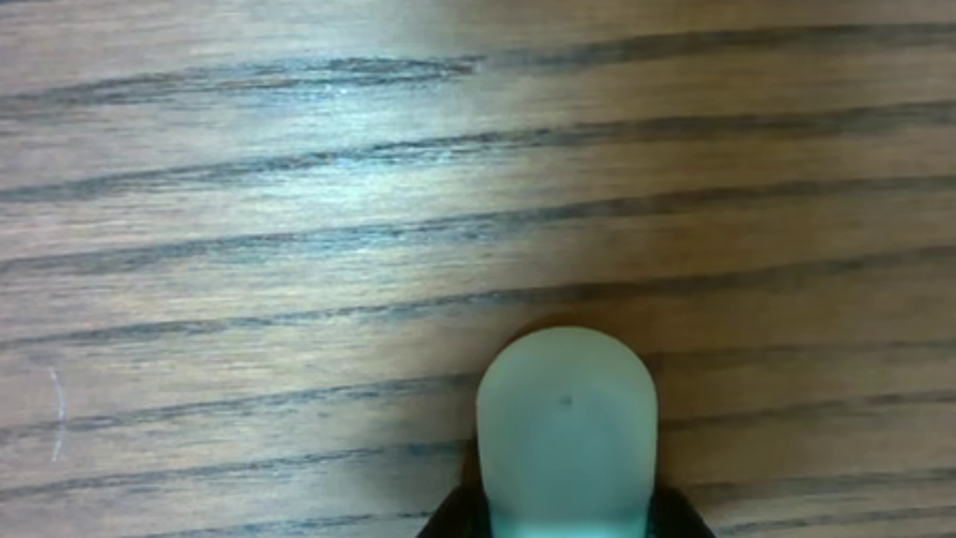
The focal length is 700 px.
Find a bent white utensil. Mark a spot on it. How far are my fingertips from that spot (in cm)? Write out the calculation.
Where the fingertips would meet: at (558, 529), depth ≈ 9.5 cm
Bent white utensil: at (569, 391), depth ≈ 8.3 cm
Ahead = object depth − fingertip depth = 8.3 − 9.5 = -1.2 cm
Right of the fingertips ≈ 0.1 cm
Down from the fingertips ≈ -2.1 cm
Straight-line distance = √(ahead² + right² + down²) = √((-1.2)² + 0.1² + (-2.1)²) = 2.4 cm
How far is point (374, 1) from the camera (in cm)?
7.5
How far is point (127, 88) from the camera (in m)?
0.078
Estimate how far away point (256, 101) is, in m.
0.078
